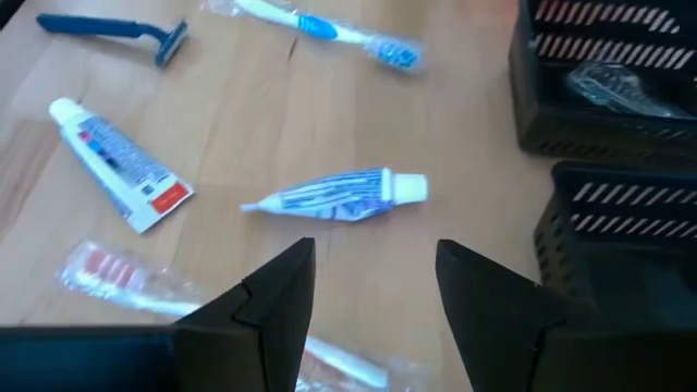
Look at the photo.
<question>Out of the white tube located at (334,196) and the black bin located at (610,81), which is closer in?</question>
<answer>white tube</answer>
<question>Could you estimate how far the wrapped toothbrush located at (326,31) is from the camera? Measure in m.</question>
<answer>0.266</answer>
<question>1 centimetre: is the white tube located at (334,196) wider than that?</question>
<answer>Yes.</answer>
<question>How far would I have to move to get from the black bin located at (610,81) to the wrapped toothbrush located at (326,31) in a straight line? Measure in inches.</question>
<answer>8.2</answer>
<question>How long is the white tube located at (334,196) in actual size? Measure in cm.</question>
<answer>9.2</answer>
